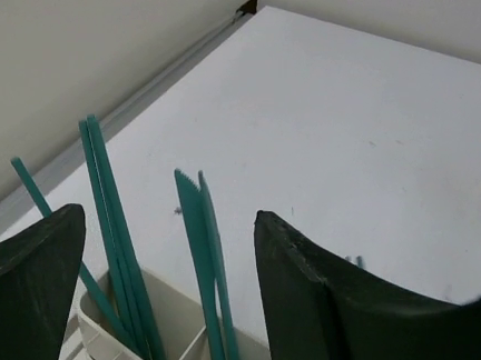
Along the gripper's pointing direction, the teal utensil at pixel (188, 191) lies ahead of the fingertips by 3.9 centimetres.
Measured left/right from the fingertips, the teal utensil at pixel (188, 191) sits 0.8 centimetres to the right.
